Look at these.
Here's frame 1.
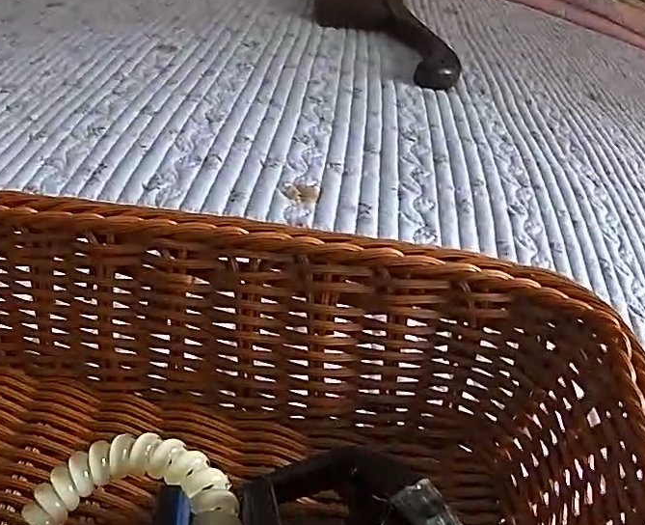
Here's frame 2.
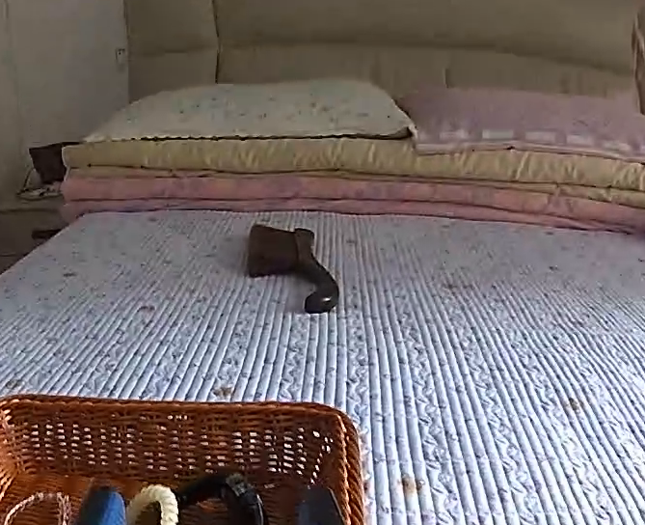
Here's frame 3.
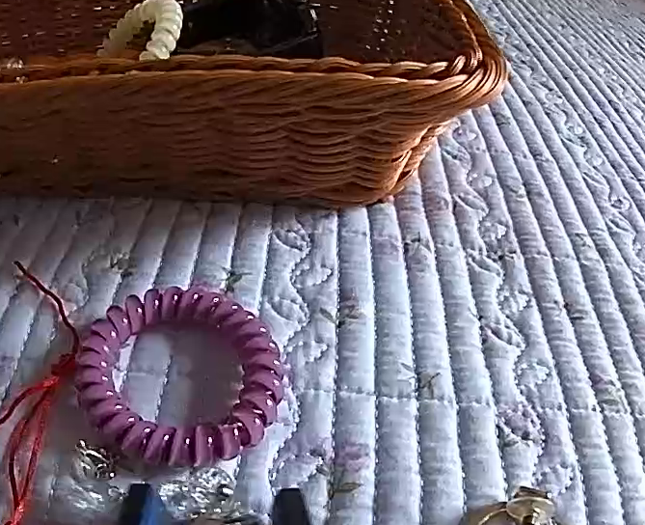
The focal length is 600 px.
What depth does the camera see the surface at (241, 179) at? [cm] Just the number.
19.6
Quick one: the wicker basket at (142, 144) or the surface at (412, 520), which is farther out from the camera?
wicker basket at (142, 144)
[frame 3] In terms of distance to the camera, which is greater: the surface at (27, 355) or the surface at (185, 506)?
surface at (27, 355)
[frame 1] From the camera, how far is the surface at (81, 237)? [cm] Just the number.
17.2
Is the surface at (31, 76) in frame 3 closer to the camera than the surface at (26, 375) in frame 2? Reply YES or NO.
YES
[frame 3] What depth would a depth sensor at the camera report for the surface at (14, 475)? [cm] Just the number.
12.2
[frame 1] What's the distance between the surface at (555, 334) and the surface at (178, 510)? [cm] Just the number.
12.5
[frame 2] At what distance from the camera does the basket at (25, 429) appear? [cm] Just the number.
40.7
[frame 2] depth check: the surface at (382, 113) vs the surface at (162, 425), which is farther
surface at (382, 113)
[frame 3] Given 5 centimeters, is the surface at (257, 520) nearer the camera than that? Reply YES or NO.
NO
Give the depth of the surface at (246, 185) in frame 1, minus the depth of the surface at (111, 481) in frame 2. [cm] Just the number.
-9.1
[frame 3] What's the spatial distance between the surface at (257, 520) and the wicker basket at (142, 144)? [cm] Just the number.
11.8
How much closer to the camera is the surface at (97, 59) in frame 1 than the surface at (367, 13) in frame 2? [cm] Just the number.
119.3
